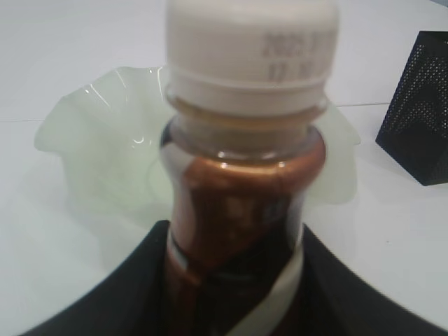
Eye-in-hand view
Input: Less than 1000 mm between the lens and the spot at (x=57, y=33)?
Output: yes
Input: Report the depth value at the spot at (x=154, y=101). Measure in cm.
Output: 31.4 cm
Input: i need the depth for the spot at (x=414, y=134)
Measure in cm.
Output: 30.0 cm
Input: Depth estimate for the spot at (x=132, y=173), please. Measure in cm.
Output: 26.9 cm
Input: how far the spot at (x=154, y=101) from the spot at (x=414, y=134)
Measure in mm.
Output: 231 mm
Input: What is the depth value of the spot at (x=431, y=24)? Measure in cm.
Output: 75.0 cm
